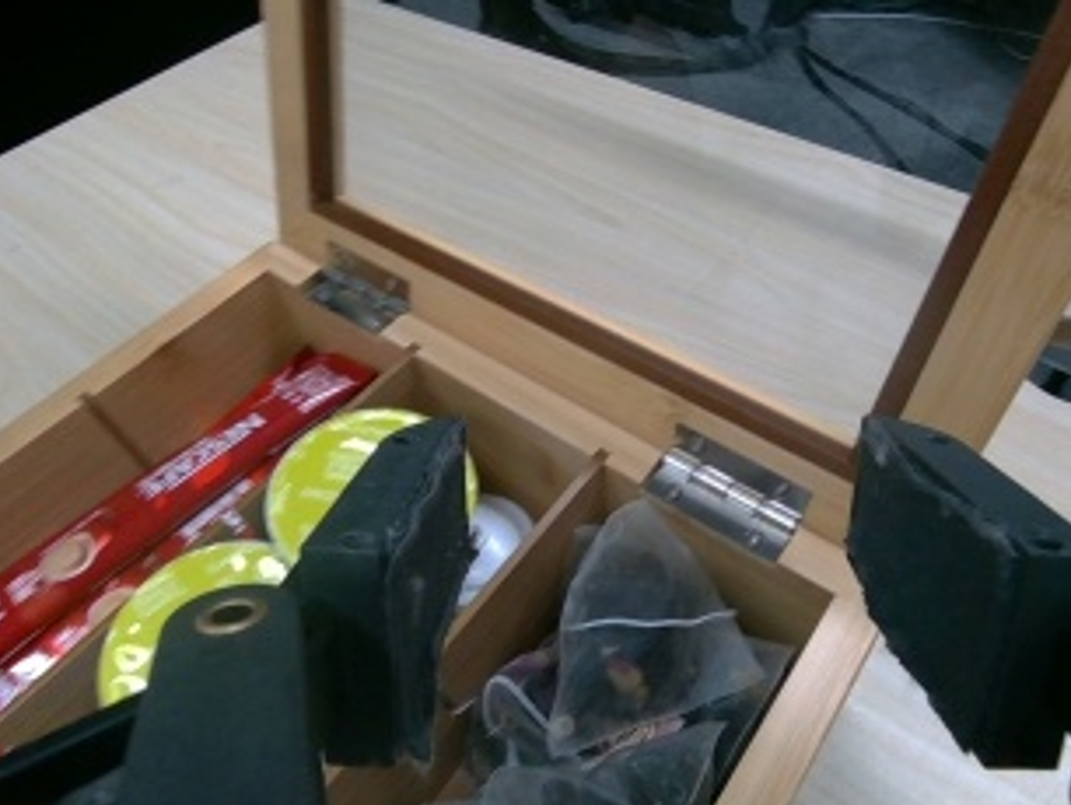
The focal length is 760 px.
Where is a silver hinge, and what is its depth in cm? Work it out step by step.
Position in the image: (712, 481)
Edge pixels: (665, 454), (795, 530)
Span in pixels = √((795 - 665)² + (530 - 454)²) = 151 px
Physical span ≈ 3.8 cm
Depth = focal length × physical span / span in pixels = 760 × 3.8 / 151 = 19.1 cm
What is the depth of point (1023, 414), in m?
0.296
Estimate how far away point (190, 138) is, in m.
0.443
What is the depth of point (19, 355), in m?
0.341
